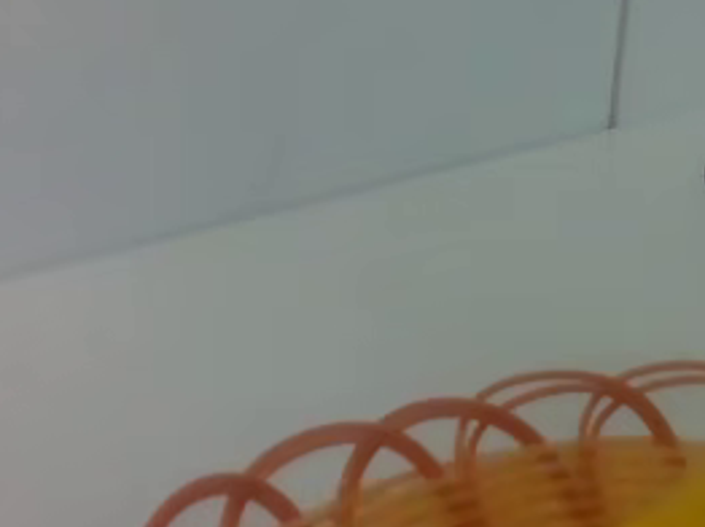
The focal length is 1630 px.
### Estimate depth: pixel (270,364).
17.4 in

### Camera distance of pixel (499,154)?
24.7 in

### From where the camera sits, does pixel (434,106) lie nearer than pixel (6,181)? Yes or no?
no

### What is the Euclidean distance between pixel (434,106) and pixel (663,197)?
3.5 in

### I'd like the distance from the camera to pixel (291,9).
20.8 in

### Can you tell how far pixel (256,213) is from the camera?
21.5 in

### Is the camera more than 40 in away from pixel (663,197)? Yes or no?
no

